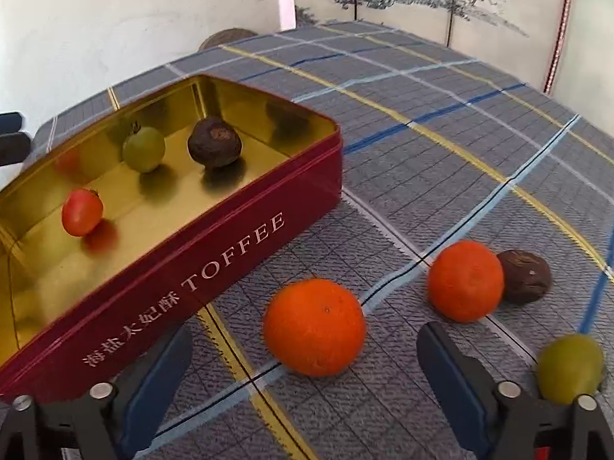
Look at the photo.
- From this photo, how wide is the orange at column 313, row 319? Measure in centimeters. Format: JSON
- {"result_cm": 3.9}
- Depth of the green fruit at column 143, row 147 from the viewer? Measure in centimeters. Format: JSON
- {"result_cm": 20.3}
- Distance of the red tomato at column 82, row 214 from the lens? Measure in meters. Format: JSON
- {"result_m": 0.169}
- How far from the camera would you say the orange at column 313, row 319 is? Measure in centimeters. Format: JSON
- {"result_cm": 11.0}
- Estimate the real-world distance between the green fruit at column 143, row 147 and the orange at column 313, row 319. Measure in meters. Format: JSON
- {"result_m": 0.182}
